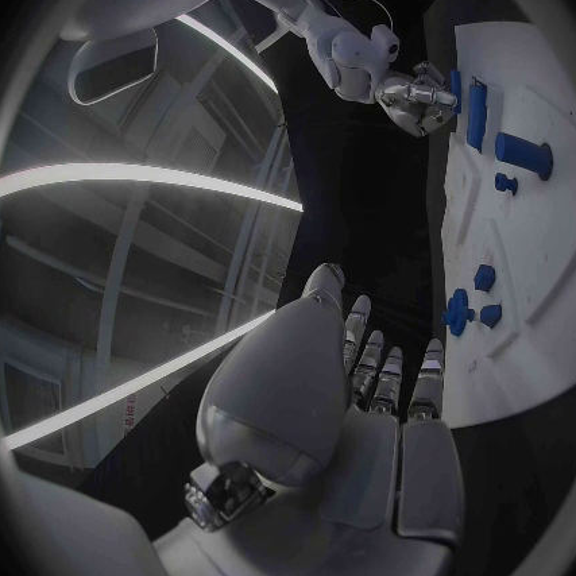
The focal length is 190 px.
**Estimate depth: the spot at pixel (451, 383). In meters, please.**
0.18 meters.

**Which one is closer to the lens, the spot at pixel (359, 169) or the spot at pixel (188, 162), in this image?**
The spot at pixel (359, 169).

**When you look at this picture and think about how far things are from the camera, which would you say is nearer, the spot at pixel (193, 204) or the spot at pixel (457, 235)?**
The spot at pixel (457, 235).

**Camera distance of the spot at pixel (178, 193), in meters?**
1.93 meters.

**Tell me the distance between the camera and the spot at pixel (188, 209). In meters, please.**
2.06 meters.

